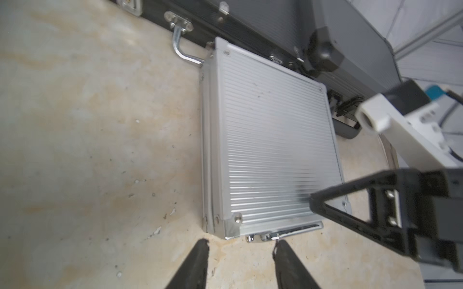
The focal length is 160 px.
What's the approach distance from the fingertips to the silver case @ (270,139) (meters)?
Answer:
0.116 m.
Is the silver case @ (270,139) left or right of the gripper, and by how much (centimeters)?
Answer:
4.3 cm right, roughly.
